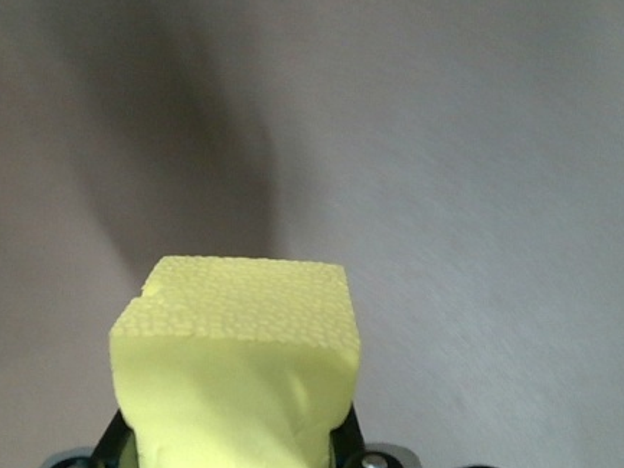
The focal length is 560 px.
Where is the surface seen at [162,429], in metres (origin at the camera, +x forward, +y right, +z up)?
(0.132, -0.036, -0.046)

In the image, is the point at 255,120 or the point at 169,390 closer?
the point at 169,390

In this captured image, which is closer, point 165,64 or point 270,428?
point 270,428

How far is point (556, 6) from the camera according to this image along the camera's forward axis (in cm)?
22.4

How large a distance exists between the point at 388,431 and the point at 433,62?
0.551ft

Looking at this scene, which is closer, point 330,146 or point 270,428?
point 270,428

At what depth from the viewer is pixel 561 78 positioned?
23.0cm

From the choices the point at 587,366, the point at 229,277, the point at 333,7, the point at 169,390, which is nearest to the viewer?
the point at 169,390

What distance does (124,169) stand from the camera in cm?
23.6

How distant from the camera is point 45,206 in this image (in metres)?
0.240

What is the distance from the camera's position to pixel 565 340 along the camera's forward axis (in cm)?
25.8

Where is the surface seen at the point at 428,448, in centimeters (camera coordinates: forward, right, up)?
(27.0, 5.4, -10.1)

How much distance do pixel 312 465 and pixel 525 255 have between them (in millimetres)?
153

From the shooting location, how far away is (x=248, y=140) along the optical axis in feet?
0.768

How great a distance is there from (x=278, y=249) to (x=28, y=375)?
0.135 metres

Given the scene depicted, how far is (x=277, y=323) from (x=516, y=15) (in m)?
0.166

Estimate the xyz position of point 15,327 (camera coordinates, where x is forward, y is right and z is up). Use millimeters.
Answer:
(253, -139, -44)

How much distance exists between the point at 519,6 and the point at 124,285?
8.06 inches

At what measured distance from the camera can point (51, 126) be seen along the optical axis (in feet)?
0.759

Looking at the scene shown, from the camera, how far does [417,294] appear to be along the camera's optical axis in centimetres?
25.2

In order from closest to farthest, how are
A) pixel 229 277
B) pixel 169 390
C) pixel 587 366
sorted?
pixel 169 390
pixel 229 277
pixel 587 366

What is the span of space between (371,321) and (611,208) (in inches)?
4.46

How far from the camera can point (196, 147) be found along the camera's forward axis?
235 millimetres
